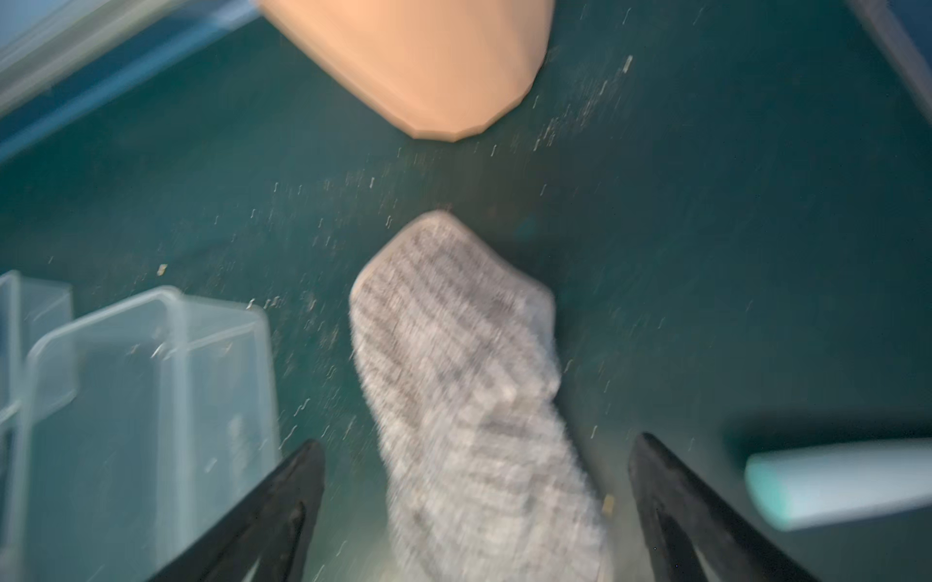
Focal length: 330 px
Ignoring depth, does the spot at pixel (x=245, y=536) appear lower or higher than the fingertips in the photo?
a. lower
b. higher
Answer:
a
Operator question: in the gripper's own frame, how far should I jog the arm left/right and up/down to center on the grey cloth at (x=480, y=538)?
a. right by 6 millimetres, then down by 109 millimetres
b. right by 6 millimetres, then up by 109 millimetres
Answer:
a
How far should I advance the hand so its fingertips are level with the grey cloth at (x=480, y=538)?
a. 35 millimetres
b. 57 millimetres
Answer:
a
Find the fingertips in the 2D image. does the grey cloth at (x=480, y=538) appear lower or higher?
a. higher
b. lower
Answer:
b
